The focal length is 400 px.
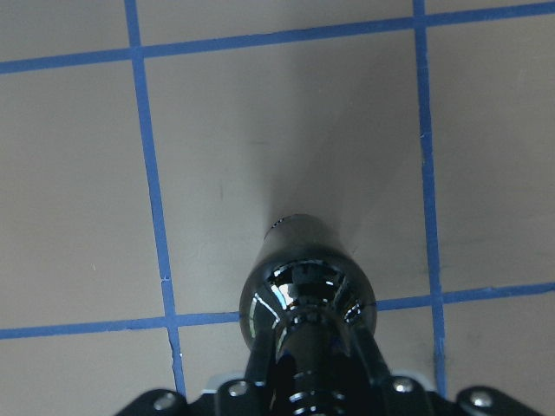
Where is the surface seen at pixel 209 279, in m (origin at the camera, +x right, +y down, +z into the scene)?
(-0.065, 0.065, 0.363)

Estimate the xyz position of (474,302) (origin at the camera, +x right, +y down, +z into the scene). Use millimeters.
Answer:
(174, 85, 360)

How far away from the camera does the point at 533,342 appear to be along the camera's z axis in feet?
1.194

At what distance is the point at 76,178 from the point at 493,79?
369mm

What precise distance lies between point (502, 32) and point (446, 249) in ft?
0.617

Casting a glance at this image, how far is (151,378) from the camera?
375 mm

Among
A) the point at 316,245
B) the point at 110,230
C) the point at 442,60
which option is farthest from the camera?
the point at 110,230

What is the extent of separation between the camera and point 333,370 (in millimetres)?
132

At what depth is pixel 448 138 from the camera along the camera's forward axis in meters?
0.344

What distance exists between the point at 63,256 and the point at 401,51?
13.64 inches

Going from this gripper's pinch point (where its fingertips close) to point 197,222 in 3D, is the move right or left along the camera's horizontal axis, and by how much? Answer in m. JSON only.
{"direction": "left", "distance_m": 0.086}

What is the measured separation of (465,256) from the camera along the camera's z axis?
356 millimetres

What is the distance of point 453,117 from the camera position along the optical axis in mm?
342

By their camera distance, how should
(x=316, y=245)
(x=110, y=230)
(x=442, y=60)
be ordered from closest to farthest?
1. (x=316, y=245)
2. (x=442, y=60)
3. (x=110, y=230)

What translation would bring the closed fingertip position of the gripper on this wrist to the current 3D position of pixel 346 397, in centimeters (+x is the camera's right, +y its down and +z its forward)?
(0.8, -0.1, -3.9)

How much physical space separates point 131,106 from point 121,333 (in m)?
0.206

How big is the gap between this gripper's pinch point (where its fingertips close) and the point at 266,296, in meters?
0.045

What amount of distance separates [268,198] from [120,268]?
0.149m

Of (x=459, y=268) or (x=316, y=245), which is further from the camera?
(x=459, y=268)

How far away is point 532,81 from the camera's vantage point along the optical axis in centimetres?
33.7

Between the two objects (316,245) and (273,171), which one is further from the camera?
(273,171)

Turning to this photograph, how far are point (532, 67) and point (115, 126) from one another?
358 millimetres

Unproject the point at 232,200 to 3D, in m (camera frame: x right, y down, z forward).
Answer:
(-0.043, -0.006, 0.354)

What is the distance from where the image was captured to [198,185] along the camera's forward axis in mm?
353

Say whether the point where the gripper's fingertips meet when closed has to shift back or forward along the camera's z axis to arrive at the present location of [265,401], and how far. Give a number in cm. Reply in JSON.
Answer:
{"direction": "back", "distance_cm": 4.4}

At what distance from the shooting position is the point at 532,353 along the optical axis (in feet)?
1.198

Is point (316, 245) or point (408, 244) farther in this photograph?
point (408, 244)
